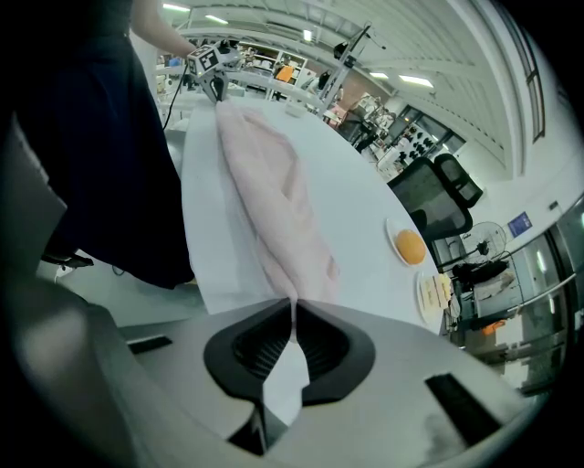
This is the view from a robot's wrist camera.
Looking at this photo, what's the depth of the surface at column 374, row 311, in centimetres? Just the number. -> 20.2
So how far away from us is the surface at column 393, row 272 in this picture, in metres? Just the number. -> 0.267
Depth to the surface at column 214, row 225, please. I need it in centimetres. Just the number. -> 17.8
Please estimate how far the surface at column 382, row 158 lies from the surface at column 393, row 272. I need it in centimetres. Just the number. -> 493.4
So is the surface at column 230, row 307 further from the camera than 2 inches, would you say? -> yes
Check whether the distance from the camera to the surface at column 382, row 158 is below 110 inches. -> no
